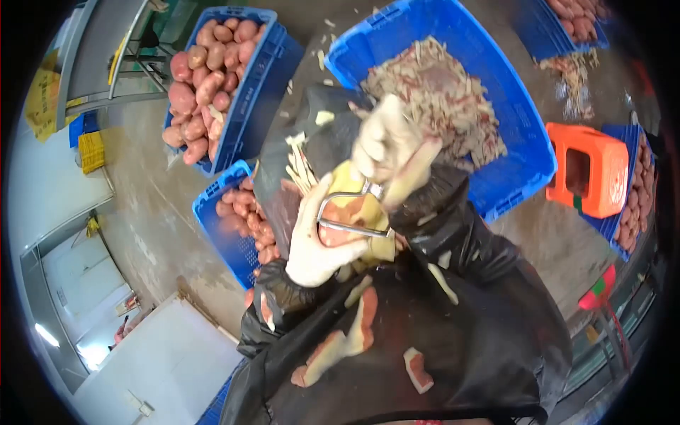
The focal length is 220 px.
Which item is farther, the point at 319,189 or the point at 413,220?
the point at 319,189

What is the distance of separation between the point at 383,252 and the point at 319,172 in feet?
0.538

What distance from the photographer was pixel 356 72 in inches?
23.01

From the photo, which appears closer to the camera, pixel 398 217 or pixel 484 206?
pixel 398 217

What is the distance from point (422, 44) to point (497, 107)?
1.108ft

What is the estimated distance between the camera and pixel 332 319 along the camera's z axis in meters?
0.236

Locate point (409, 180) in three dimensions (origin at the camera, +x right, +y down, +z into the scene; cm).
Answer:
(6.2, -2.5, 18.9)

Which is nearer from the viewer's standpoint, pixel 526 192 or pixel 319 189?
pixel 319 189

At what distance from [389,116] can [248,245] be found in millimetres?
882

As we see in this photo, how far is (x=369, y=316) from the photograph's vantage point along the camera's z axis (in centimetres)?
22.3

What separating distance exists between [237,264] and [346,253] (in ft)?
2.533

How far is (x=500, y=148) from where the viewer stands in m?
0.614

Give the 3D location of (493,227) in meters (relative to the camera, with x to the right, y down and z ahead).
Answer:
(0.626, 0.078, 0.728)

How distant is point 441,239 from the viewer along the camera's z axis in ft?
0.799

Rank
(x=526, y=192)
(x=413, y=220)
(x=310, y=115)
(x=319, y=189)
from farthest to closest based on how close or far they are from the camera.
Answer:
(x=526, y=192), (x=310, y=115), (x=319, y=189), (x=413, y=220)

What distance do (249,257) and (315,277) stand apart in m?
0.722

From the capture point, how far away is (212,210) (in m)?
0.748

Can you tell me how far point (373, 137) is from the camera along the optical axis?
0.200 metres

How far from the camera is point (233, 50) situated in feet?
1.529

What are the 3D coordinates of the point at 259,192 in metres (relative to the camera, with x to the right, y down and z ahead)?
(-0.170, -0.034, 0.429)

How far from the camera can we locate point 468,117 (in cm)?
57.9

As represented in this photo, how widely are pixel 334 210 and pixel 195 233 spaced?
4.317 feet

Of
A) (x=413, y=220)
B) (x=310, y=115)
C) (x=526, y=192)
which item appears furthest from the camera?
(x=526, y=192)
